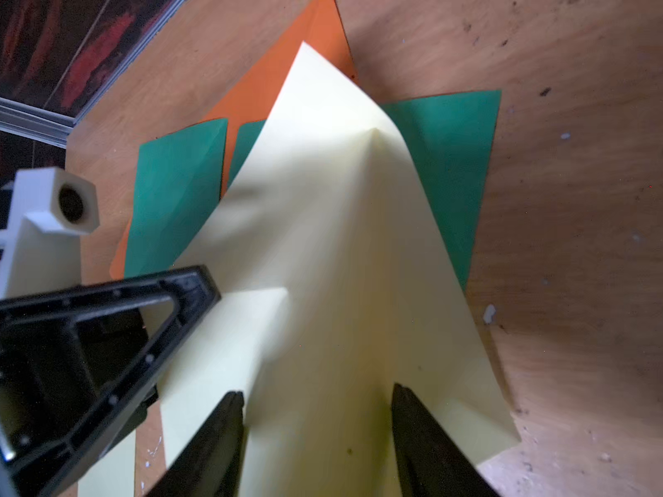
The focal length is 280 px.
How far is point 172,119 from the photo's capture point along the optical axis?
300 millimetres

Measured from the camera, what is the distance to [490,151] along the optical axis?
0.13 m

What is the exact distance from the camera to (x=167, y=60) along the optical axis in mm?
316

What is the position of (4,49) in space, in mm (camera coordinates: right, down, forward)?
(-513, -290, 392)

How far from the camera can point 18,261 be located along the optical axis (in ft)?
0.36

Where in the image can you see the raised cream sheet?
[337, 259]

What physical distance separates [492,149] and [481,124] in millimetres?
13

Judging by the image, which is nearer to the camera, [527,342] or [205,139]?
[527,342]

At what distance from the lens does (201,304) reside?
0.10 meters

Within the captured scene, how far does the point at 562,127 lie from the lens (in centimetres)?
12.0

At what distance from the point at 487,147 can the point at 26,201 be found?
0.22 meters

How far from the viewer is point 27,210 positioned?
0.387ft

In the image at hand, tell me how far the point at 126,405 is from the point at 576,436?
0.529 ft

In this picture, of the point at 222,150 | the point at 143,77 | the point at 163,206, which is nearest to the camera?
the point at 222,150

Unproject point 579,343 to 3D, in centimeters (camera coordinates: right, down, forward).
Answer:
(9.3, 3.3, 11.3)

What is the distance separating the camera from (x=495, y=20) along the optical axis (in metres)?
0.13

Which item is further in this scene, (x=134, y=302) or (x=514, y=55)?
(x=514, y=55)

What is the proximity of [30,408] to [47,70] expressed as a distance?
2.101 ft
